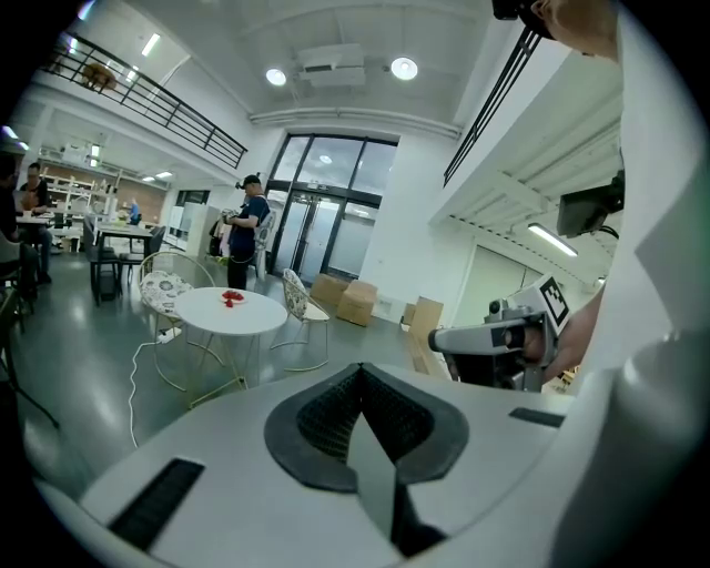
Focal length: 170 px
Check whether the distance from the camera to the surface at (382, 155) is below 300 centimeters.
No
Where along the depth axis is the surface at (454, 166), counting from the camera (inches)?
Roughly 108.4 inches
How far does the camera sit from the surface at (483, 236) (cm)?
Roughly 331.7 centimeters
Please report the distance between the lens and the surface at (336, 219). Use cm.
Roughly 408.8 centimeters
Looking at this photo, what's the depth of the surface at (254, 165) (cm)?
Roughly 396.8 centimeters
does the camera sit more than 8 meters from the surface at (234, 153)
No
